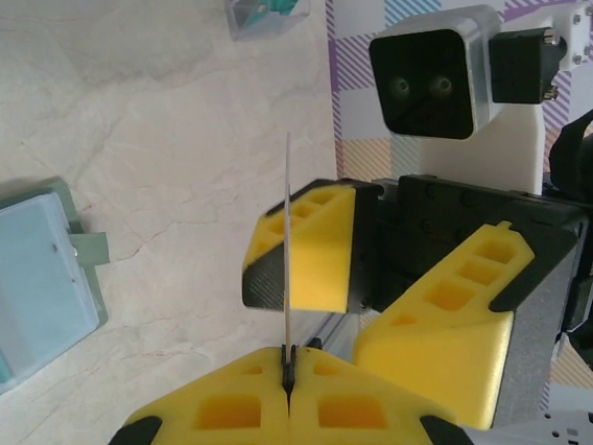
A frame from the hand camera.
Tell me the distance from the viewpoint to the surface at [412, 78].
14.5cm
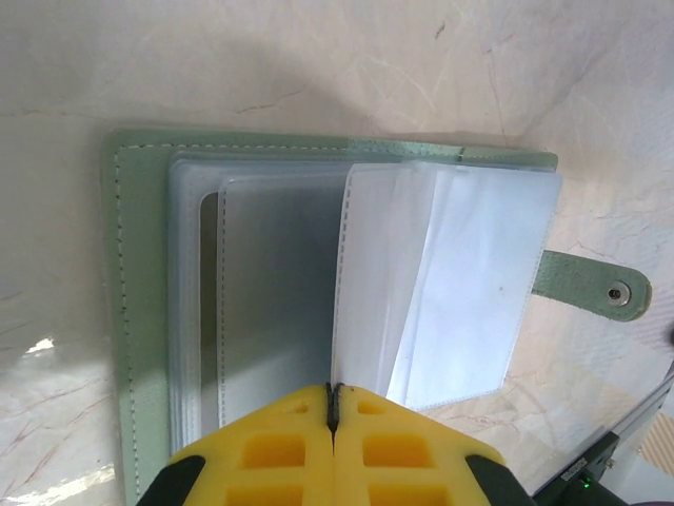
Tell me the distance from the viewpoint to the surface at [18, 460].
9.0cm
